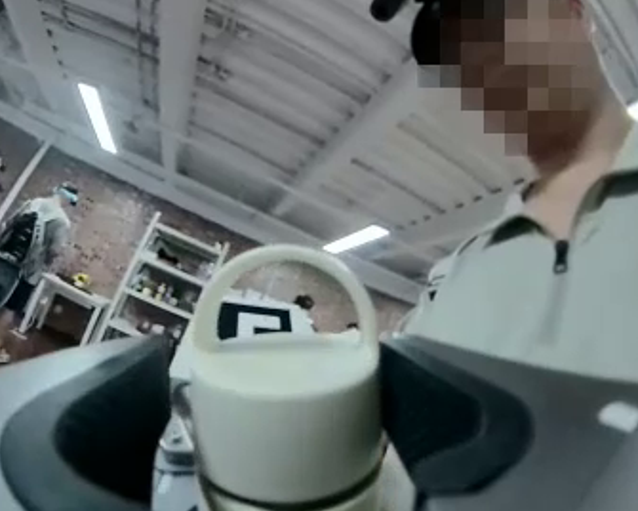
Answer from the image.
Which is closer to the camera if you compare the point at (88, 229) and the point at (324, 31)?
The point at (324, 31)
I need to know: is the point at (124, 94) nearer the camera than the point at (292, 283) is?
Yes
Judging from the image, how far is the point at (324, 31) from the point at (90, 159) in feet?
12.0 ft
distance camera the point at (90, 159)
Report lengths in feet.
10.2 ft
